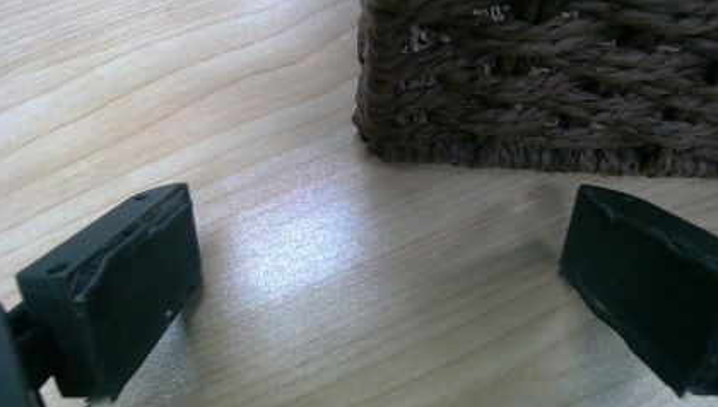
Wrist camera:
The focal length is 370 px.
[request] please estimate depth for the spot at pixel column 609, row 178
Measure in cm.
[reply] ~10.8 centimetres
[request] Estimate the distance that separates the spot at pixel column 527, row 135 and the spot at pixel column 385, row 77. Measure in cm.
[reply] ~4.3 centimetres
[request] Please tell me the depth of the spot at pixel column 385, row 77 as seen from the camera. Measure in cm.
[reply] ~8.2 centimetres
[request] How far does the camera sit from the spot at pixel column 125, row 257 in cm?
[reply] ~6.1 centimetres
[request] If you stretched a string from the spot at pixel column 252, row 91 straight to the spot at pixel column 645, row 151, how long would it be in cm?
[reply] ~11.6 centimetres
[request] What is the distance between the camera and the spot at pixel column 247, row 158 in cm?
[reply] ~10.8 centimetres
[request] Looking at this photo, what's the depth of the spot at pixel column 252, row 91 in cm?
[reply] ~11.7 centimetres
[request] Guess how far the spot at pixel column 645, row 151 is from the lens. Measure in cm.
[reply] ~10.3 centimetres
